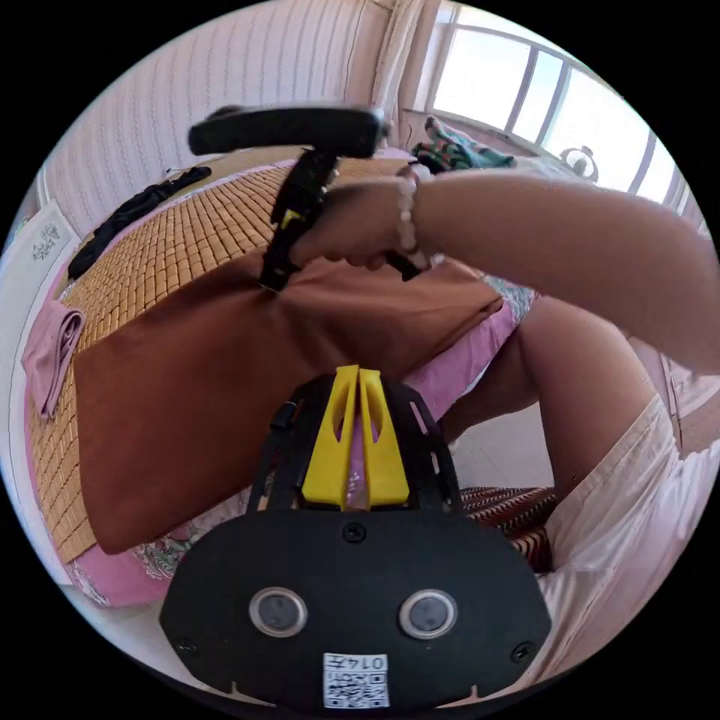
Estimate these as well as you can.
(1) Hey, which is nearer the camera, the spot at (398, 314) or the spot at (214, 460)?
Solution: Closer: the spot at (214, 460)
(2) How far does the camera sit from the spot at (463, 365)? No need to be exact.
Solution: I'd estimate 25 centimeters.
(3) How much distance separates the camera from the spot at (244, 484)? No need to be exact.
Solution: It's 14 centimeters away.
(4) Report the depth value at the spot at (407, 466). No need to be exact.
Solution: Looks like 7 centimeters.
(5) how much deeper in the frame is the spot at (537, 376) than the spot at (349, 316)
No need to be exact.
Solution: The spot at (537, 376) is 8 centimeters farther back.
